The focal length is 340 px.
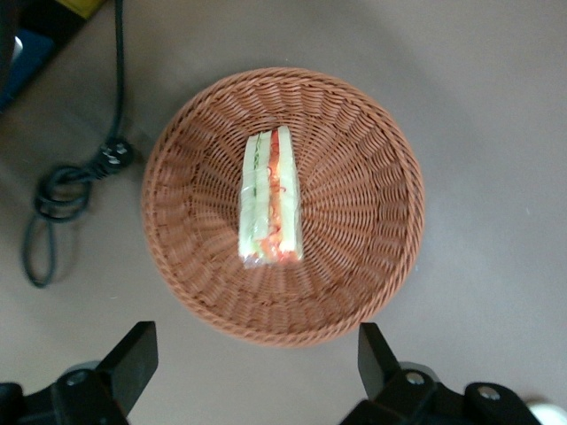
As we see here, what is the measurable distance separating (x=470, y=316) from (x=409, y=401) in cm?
38.2

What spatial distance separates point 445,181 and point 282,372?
310 mm

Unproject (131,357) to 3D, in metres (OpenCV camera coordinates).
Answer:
(-0.056, 0.050, 0.123)

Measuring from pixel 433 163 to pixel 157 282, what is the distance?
36.3 centimetres

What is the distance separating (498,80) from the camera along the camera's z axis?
371 mm

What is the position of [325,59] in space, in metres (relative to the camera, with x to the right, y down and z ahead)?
(0.044, -0.174, 0.377)

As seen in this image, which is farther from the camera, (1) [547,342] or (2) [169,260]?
(1) [547,342]

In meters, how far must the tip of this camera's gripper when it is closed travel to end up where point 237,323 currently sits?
0.232

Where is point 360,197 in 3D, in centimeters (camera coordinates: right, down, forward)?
(8.3, -2.3, 38.5)

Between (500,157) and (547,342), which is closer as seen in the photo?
(500,157)

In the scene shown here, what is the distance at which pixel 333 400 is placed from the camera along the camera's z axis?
0.446 meters

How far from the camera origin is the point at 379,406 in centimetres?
8.5

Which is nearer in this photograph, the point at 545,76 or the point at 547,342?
the point at 545,76

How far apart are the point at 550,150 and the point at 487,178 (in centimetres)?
7.2

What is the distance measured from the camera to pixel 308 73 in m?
0.330

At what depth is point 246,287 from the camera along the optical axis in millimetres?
411

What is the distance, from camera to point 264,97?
14.06 inches

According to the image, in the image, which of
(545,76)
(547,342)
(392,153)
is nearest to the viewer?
(392,153)

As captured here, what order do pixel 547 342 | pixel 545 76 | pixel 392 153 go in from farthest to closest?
pixel 547 342 > pixel 545 76 > pixel 392 153

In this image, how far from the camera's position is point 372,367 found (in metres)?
0.122

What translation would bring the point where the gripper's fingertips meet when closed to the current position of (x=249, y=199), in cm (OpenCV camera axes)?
(-2.1, -6.8, 15.0)

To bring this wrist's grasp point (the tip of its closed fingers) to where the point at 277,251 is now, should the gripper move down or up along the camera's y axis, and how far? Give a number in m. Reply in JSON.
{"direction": "up", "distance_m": 0.024}

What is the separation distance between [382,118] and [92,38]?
1.101 feet

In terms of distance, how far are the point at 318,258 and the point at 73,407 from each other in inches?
12.71

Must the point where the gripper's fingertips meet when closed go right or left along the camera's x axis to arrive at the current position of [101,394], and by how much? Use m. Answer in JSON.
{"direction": "left", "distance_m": 0.040}

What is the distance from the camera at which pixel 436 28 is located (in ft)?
1.201

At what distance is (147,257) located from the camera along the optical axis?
16.86 inches
